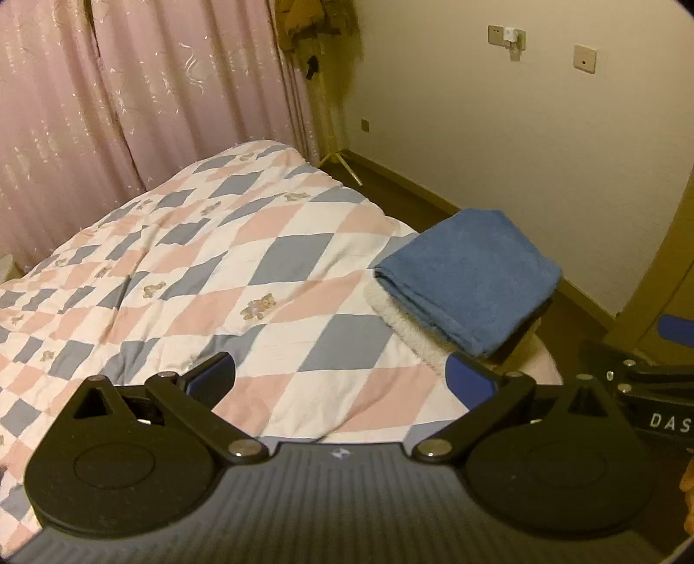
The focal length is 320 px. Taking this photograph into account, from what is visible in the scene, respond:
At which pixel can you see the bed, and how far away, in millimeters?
[260,269], 718 millimeters

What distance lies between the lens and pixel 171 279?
0.774 meters

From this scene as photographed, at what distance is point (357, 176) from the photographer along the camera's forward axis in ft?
7.058

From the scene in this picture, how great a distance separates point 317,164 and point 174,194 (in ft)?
4.151

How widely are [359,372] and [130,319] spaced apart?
23.15 inches

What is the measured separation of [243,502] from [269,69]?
2069 mm

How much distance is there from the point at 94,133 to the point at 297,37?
1252 millimetres

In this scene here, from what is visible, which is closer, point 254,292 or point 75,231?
point 254,292

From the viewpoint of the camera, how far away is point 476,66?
3.636ft

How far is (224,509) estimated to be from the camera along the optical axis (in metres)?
0.042

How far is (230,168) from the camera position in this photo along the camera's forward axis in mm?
1177

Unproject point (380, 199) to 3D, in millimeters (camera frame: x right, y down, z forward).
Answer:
(226, -471, 1946)

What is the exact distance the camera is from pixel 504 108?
1.121 metres

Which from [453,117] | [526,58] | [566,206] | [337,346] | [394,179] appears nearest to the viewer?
[337,346]

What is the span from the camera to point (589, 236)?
1051mm

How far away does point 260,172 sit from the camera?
1103 millimetres

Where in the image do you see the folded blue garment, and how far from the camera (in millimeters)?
(471, 273), 461 millimeters

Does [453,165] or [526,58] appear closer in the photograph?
[526,58]

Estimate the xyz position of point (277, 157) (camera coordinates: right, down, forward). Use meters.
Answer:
(-0.250, -0.449, 1.156)
